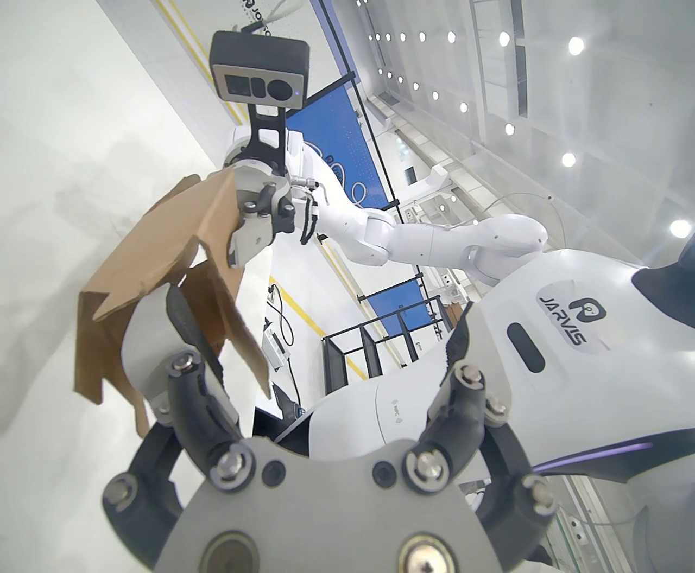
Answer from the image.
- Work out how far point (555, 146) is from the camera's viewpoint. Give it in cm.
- 350.1 centimetres
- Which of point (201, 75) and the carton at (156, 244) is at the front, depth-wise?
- the carton at (156, 244)
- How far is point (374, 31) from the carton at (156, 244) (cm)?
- 718.2 centimetres
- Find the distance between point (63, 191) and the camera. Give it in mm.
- 251 millimetres
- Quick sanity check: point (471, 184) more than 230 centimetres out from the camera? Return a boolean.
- true
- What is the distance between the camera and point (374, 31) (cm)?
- 494.3 centimetres
